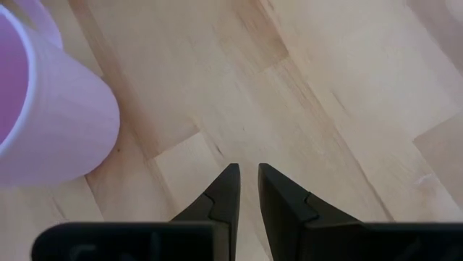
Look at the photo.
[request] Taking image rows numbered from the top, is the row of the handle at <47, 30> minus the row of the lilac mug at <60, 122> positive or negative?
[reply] negative
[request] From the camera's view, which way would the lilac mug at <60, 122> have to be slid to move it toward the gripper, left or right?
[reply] right
